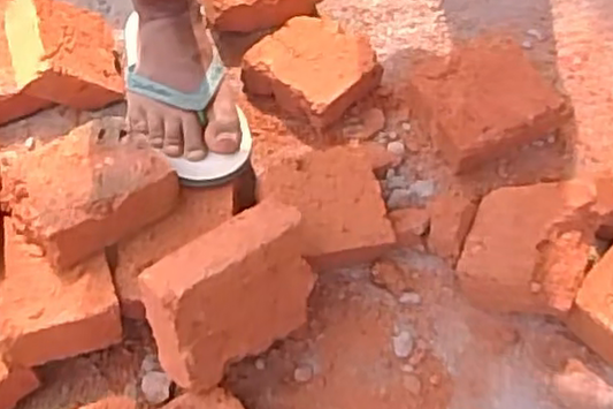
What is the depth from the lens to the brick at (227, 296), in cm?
63.4
